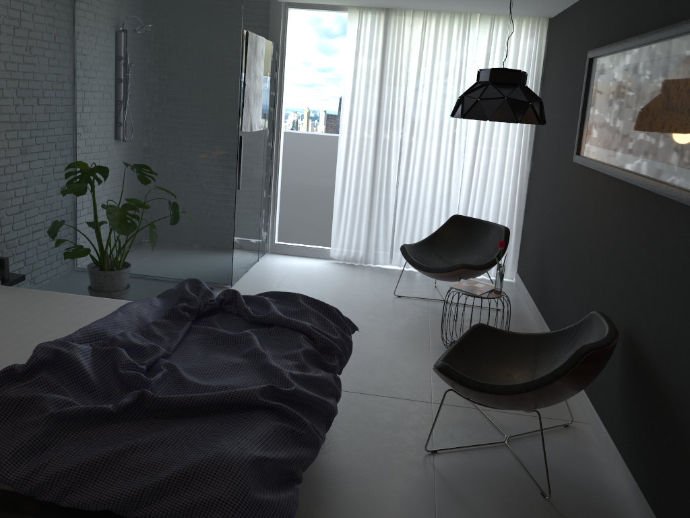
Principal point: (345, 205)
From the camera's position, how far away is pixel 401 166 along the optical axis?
19.0ft

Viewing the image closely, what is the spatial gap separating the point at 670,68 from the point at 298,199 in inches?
158

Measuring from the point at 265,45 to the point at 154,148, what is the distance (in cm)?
135

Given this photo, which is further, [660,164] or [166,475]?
[660,164]

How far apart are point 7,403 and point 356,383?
6.46ft

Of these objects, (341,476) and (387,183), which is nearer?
(341,476)

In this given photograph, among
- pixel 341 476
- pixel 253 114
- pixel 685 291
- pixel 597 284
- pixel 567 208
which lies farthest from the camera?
pixel 253 114

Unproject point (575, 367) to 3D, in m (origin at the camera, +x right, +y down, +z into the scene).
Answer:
(0.96, 0.67, 2.48)

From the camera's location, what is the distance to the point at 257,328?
280 centimetres

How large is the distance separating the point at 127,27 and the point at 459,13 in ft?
9.55

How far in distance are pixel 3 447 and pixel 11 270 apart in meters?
2.81

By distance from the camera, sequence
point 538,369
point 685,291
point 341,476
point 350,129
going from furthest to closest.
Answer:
point 350,129 → point 538,369 → point 341,476 → point 685,291

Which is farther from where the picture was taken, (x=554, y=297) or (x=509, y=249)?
(x=509, y=249)

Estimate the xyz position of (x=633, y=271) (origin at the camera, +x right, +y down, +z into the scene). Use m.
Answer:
(1.38, 0.31, 2.85)

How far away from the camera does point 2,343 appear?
8.78ft

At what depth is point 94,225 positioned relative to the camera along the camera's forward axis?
421 cm

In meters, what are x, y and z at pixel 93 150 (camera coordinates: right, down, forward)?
(-2.10, -0.46, 4.96)

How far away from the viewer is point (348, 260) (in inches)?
236

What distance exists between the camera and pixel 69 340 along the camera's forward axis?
7.50 ft

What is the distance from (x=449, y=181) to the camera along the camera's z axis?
572 centimetres

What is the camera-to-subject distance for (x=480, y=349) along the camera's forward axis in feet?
10.6

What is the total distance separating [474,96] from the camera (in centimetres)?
367

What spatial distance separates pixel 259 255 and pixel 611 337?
12.4 feet
